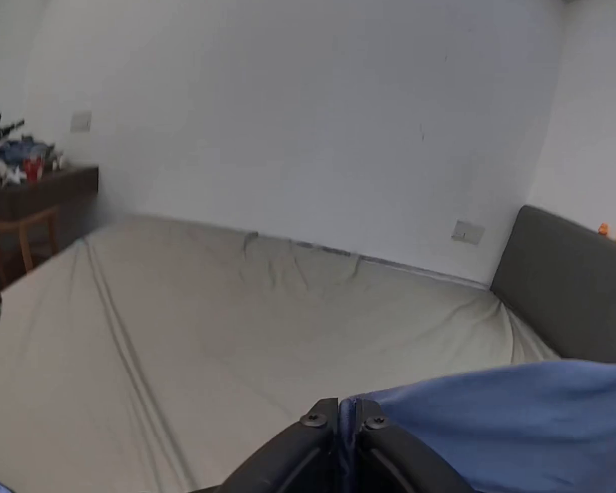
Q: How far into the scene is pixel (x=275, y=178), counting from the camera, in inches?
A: 51.6 in
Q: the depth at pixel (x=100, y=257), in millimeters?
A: 936 mm
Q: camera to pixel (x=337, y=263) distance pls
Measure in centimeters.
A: 127.0 cm
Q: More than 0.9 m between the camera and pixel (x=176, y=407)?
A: No
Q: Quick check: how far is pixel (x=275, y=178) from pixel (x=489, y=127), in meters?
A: 1.072 m
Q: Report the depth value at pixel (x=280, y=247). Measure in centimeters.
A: 132.0 cm
